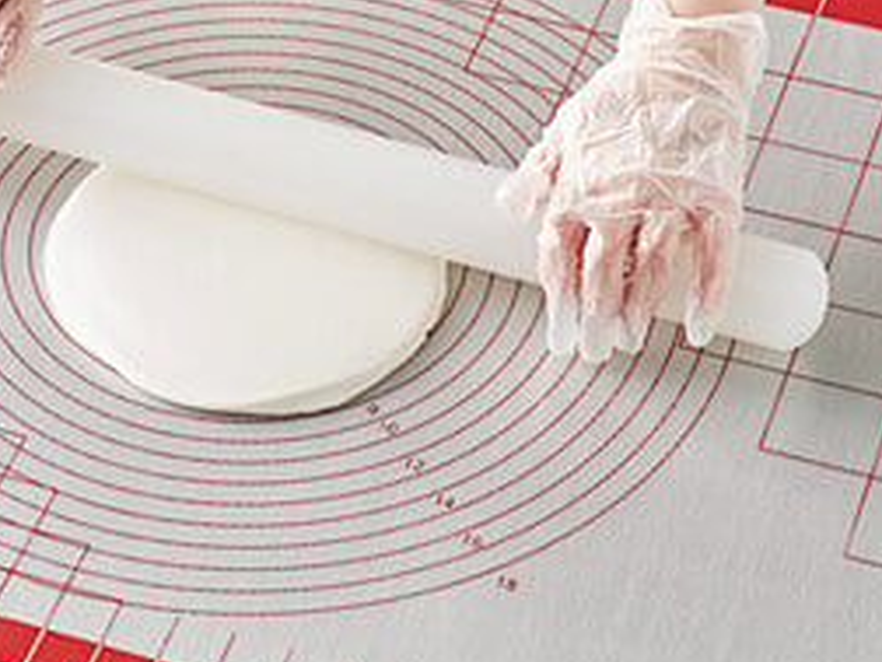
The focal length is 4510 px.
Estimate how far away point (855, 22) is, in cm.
237.1
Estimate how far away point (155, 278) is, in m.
2.226
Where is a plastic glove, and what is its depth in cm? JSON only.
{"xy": [645, 180], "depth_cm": 217.8}
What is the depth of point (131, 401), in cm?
219.1
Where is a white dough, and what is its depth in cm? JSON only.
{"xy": [232, 299], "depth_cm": 222.4}
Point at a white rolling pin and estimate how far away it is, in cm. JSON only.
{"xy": [334, 176], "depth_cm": 223.2}
